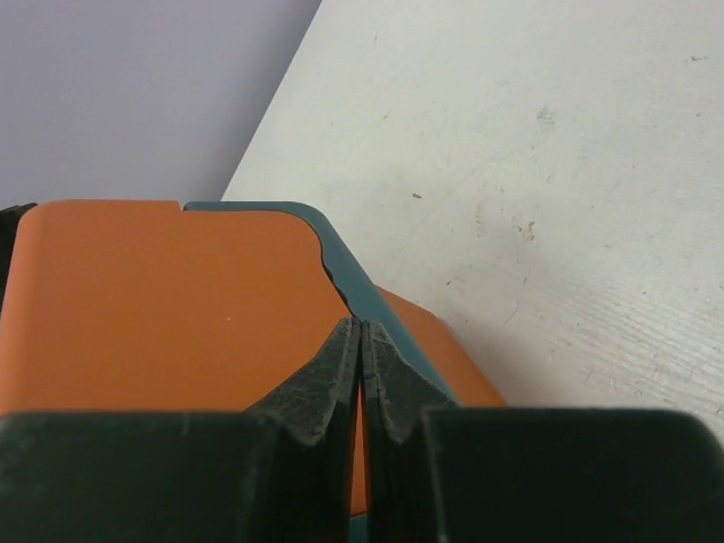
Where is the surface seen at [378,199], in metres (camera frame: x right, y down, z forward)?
(0.017, -0.072, 0.492)

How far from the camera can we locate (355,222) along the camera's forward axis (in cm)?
50.6

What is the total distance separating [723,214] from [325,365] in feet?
0.910

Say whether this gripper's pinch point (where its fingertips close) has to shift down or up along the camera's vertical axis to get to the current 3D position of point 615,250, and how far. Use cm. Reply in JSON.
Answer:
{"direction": "up", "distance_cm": 3.1}

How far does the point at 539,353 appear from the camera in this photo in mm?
323

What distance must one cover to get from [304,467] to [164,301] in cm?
17.2

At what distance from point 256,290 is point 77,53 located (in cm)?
60.9

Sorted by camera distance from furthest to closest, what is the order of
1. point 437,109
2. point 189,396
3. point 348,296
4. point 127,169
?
point 127,169 > point 437,109 > point 348,296 > point 189,396

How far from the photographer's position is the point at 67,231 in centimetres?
21.7

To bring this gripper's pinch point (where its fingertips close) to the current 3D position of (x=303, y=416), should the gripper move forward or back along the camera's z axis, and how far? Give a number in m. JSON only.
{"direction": "back", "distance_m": 0.073}

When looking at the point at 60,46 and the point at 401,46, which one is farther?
the point at 60,46

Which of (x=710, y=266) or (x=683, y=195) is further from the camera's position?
(x=683, y=195)

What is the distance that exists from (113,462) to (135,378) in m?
0.155

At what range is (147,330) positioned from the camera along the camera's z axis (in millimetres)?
187

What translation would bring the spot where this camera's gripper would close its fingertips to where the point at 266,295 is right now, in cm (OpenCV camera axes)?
(-4.0, -0.7, 6.5)

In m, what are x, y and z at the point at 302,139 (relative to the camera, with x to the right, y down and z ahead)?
(-0.077, -0.172, 0.642)

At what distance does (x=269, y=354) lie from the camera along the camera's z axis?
190 mm

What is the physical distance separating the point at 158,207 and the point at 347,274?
100 mm

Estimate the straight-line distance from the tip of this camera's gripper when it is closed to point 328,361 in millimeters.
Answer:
43

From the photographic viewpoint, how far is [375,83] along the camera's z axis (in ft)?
1.861

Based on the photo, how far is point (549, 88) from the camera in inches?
15.27

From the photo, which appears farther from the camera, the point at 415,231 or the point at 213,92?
the point at 213,92

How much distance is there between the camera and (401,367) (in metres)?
0.102

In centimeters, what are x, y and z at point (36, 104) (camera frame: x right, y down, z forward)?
(-42.1, -21.6, 63.3)

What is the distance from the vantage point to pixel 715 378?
0.250 metres

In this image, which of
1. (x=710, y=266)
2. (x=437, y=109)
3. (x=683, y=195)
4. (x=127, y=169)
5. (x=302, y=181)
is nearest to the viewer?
(x=710, y=266)

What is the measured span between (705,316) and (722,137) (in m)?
0.110
